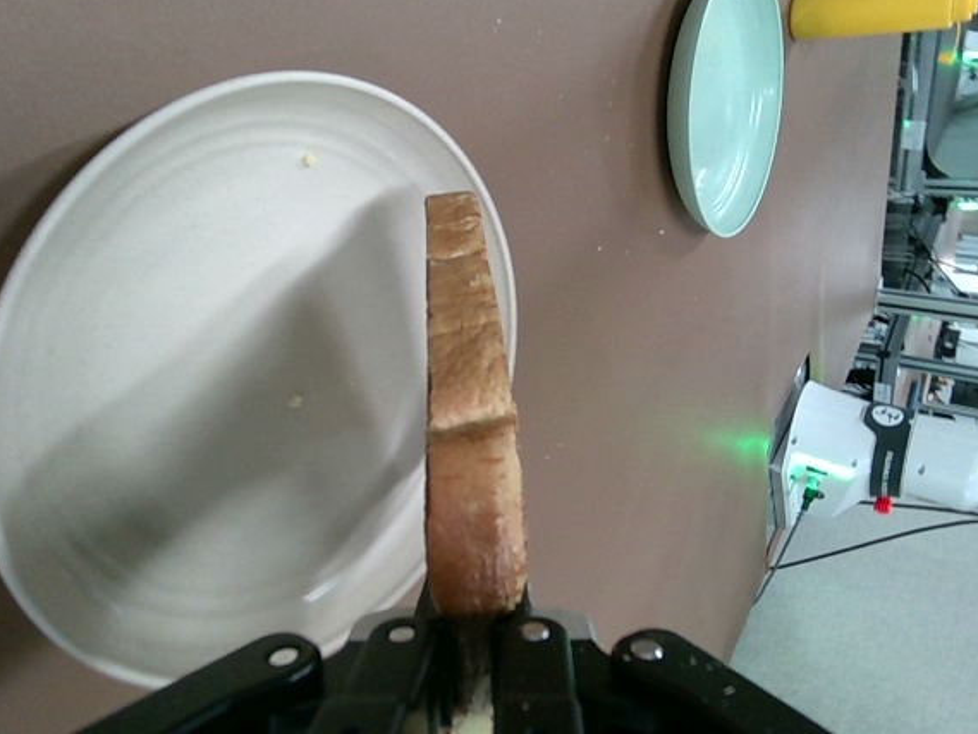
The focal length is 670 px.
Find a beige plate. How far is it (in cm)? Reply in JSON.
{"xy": [174, 427], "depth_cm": 20.0}
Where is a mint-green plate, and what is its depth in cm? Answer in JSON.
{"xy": [731, 90], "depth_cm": 52.6}
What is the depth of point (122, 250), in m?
0.19
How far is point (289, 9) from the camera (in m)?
0.22
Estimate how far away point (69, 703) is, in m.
0.20
